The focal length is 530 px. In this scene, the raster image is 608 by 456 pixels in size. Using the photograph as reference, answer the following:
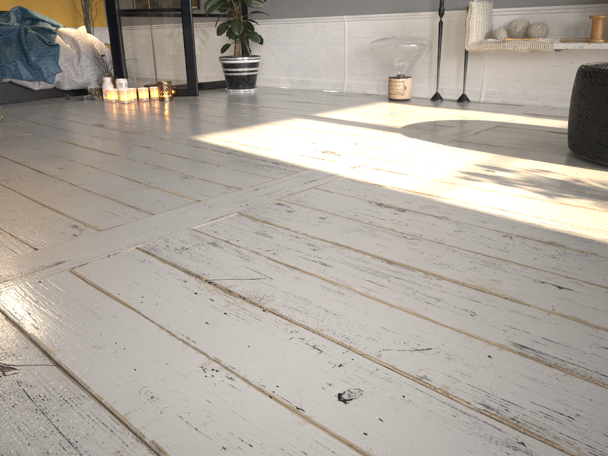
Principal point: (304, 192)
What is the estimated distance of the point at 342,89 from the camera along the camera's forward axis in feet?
14.3

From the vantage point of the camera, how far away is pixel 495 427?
65 centimetres

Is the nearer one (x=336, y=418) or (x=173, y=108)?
(x=336, y=418)

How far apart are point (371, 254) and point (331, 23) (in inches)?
137

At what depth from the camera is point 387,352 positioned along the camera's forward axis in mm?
804

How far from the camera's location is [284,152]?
85.5 inches

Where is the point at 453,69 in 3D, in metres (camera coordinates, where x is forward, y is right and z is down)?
(3.68, 1.05, -0.86)

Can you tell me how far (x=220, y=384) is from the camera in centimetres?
74

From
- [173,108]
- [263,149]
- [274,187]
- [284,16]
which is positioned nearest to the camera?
[274,187]

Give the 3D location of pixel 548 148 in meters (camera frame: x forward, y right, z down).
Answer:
(2.15, 1.00, -0.18)

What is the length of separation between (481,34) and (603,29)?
2.31 ft

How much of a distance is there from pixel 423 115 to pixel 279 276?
2.20 meters

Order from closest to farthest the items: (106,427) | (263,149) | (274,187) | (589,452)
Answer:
1. (589,452)
2. (106,427)
3. (274,187)
4. (263,149)

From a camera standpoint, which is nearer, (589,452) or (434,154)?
(589,452)

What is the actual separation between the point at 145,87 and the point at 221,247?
123 inches

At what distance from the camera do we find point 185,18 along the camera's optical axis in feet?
13.1

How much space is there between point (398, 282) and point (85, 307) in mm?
590

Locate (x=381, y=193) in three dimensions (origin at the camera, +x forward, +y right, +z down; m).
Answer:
(1.60, 0.24, 0.01)

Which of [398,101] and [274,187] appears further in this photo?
[398,101]

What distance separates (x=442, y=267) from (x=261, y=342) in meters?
0.44

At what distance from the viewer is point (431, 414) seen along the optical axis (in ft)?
2.21

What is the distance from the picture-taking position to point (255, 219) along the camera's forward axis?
4.60 ft

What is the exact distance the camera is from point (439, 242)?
4.01 feet
